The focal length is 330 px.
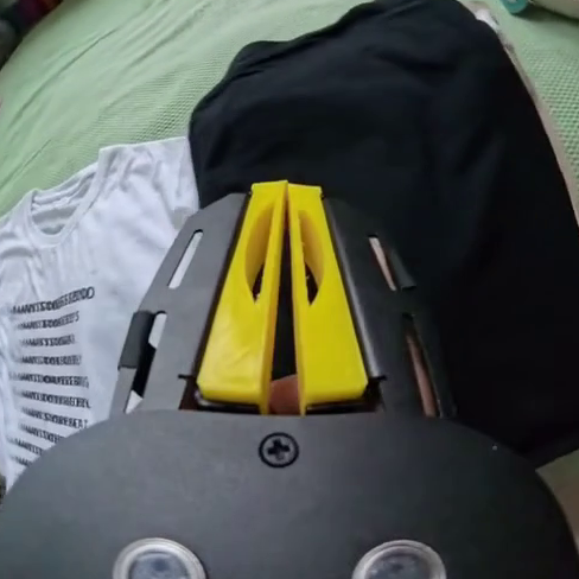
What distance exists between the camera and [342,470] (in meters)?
0.051

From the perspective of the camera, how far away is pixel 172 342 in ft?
0.236

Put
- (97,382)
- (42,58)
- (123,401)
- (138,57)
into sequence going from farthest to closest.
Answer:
(42,58) → (138,57) → (97,382) → (123,401)

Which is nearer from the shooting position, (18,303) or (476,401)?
(476,401)

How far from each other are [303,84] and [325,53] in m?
0.040

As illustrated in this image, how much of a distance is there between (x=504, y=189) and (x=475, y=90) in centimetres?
6.7

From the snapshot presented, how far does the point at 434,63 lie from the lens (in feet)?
0.567

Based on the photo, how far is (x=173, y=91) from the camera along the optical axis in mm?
405

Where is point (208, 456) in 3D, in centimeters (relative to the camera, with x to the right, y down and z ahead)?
(-1.3, 2.8, 5.3)

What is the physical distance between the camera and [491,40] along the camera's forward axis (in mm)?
152

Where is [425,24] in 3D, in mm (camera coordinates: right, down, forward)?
(102, -184, 174)

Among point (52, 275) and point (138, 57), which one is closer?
point (52, 275)

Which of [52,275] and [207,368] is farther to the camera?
[52,275]

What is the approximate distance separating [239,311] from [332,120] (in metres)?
0.160

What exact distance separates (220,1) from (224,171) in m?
0.521

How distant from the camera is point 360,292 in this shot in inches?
3.16

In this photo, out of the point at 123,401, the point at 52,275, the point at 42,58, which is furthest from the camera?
the point at 42,58

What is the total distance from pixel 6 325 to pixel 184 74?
48.1cm

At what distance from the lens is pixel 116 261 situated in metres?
0.370

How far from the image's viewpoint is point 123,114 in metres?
0.429

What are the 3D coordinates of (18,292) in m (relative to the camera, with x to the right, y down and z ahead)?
(-0.410, 0.031, 0.413)

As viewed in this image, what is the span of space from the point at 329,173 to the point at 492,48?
0.144 metres

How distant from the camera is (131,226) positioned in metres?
0.373
